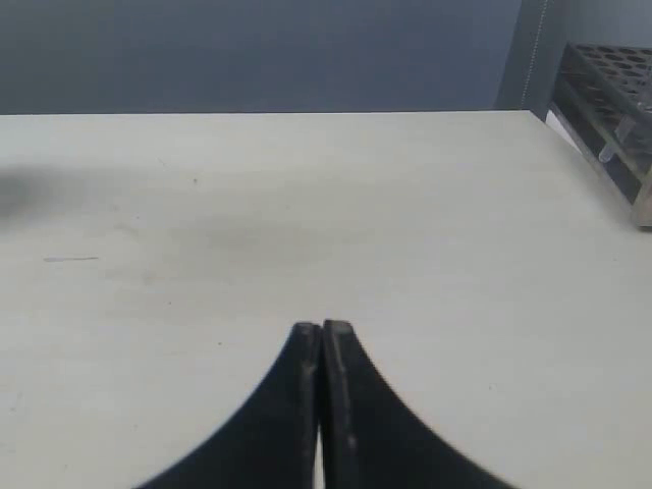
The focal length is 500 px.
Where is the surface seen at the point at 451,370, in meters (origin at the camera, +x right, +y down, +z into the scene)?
(0.084, 0.097, 0.333)

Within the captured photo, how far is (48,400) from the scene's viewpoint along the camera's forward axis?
12.04 inches

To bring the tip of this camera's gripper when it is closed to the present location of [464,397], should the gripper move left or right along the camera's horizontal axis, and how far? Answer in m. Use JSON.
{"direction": "right", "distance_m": 0.087}

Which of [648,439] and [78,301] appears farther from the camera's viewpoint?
[78,301]

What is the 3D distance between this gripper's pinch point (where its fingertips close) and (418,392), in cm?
22.0

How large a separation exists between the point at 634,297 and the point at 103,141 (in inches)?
22.09

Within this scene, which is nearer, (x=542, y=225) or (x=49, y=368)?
(x=49, y=368)

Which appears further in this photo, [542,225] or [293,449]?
[542,225]

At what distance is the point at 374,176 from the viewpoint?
544mm

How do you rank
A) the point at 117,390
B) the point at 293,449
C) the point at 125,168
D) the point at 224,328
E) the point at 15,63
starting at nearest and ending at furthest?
the point at 293,449, the point at 117,390, the point at 224,328, the point at 125,168, the point at 15,63

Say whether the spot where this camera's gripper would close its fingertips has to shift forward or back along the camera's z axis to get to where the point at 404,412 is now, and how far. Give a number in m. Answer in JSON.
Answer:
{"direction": "back", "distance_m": 0.041}

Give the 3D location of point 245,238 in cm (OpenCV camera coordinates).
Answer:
(-7.1, 1.4, 44.4)

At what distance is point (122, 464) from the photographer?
27.5cm

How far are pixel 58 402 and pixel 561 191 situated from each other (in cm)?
48.7

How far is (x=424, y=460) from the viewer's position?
0.065m

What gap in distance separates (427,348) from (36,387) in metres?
0.252

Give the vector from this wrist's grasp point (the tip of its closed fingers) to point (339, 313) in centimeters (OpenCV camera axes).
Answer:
(1.2, 3.5, 25.2)

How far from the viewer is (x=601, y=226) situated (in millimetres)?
476

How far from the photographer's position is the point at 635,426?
0.303 metres

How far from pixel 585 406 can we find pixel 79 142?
0.564 m

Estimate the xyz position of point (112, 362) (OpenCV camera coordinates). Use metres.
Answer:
(-0.139, 0.091, 0.331)

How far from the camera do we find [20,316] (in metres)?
0.361

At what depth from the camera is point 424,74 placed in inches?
38.99

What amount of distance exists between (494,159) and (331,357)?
1.756ft

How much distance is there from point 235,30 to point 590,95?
588 mm

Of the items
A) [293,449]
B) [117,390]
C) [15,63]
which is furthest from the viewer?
[15,63]

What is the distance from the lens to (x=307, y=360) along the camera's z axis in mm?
95
